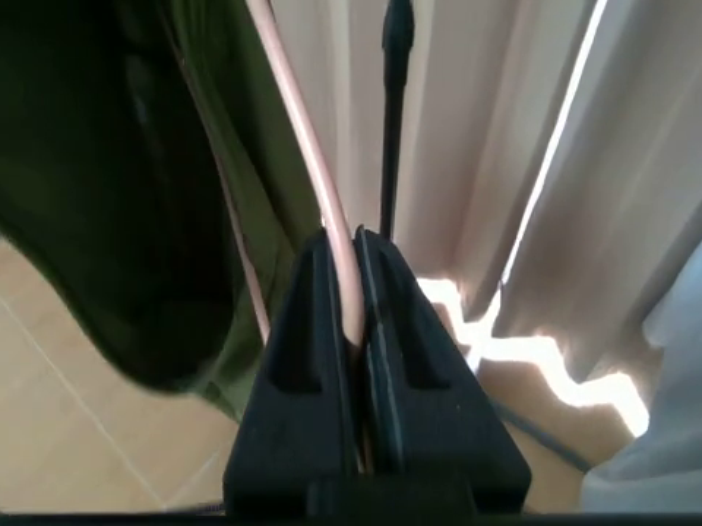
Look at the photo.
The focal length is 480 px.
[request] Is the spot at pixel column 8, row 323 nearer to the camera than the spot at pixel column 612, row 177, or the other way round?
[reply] The spot at pixel column 612, row 177 is the nearer one.
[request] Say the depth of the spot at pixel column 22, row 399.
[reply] Maybe 112.4 cm.
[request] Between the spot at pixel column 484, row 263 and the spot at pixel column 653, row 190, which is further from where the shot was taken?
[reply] I'd go with the spot at pixel column 484, row 263.
